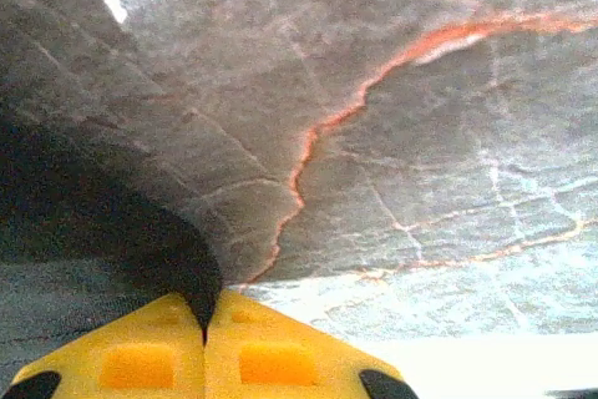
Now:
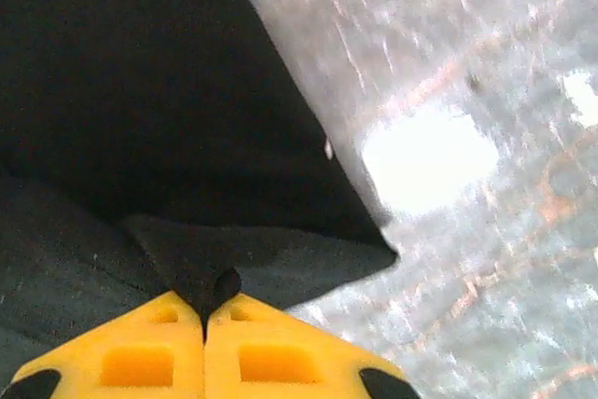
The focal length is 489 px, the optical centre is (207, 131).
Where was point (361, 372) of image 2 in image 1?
on the gripper
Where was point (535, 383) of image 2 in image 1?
[302, 90]
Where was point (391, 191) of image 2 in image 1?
out of view
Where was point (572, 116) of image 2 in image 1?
out of view
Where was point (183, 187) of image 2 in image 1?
out of view
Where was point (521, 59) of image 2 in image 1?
out of view
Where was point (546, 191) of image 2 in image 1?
out of view
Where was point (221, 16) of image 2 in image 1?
out of view
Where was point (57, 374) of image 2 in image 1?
on the gripper
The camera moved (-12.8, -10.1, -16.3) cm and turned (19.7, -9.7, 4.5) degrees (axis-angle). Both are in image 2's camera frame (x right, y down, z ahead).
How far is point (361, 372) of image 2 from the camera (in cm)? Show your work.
In image 1: it moves with the camera, so can't triangulate
Estimated depth ≈ 6.2 cm
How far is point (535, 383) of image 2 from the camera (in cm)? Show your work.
In image 1: (302, 90)
Lens distortion: small
Without the rotation = (302, 90) rotated by (-19.7, 9.7, -4.5) degrees = (400, 252)
Disparity in x = 400 - 535 = -135 px
Pixels from centre = 400 - 207 = 193 px
Depth = (focal length × move right - pixels from centre × move ahead) / disparity = (489 × (-12.8) - 193 × (-16.3)) / (-135) = (-6259.2 - (-3145.9)) / (-135) = -3113.3 / (-135) = 23.1 cm
